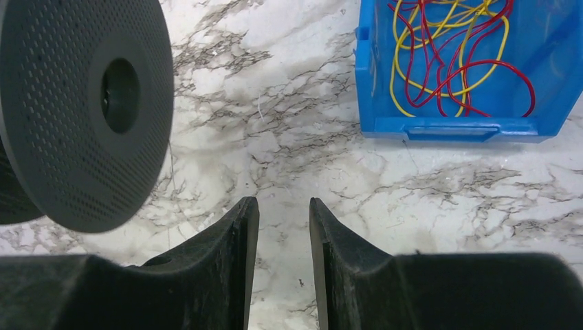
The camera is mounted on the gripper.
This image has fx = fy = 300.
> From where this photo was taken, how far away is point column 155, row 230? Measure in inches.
Maybe 16.6 inches.
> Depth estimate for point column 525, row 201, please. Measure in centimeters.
That's 27.8 centimeters.
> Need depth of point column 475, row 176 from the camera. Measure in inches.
The camera is 11.6 inches from point column 475, row 176.
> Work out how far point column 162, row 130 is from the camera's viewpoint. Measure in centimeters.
That's 21.9 centimeters.
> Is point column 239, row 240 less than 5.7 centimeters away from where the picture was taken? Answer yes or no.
No.
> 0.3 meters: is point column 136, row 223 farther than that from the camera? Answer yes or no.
Yes.
